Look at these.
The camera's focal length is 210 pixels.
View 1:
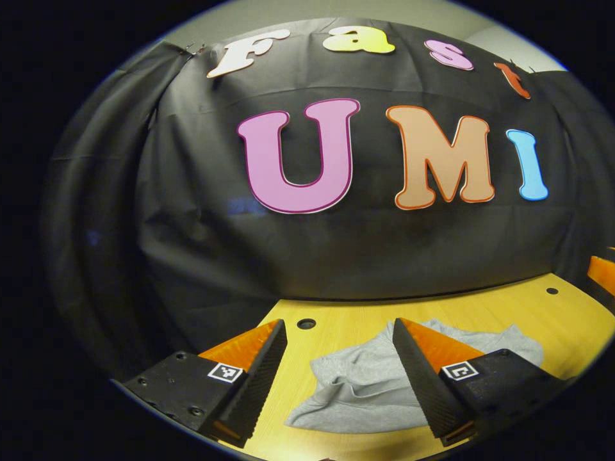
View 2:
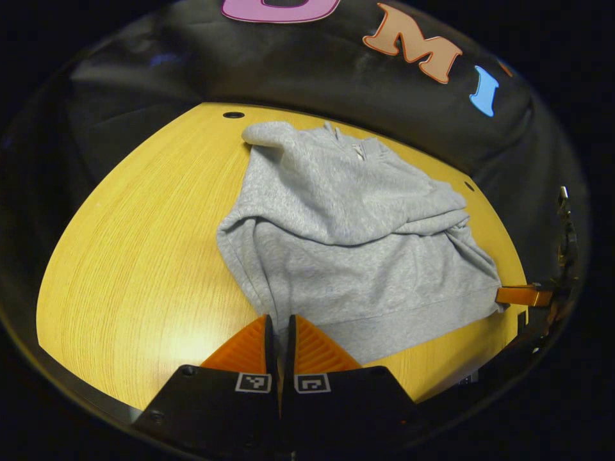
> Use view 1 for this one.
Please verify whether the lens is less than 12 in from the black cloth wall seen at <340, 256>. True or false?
false
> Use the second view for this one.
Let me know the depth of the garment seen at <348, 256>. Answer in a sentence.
The garment seen at <348, 256> sits 8.3 in from the camera.
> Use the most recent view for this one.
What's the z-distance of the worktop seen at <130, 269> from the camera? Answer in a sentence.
The worktop seen at <130, 269> is at a depth of 5.6 in.
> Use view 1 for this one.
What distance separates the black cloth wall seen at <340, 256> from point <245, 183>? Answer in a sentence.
A straight line from the black cloth wall seen at <340, 256> to point <245, 183> would be 12.3 in long.
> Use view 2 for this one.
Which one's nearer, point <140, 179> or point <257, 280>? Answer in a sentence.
When point <140, 179> and point <257, 280> are compared by distance to the camera, the closer is point <257, 280>.
